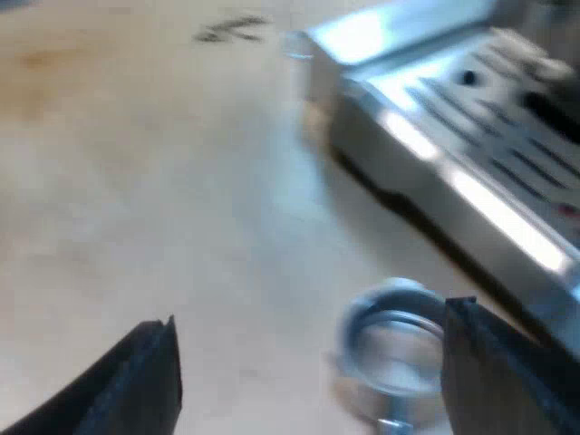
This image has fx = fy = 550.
> Please give distance of pixel x=418, y=370 from pixel x=189, y=225. Answer in centimetres.
15.9 cm
> Which is nearer to us in this shot, pixel x=418, y=370 or pixel x=480, y=336?
pixel x=480, y=336
> How do pixel x=289, y=360 and pixel x=116, y=91 compare, which is closer to the camera?
pixel x=289, y=360
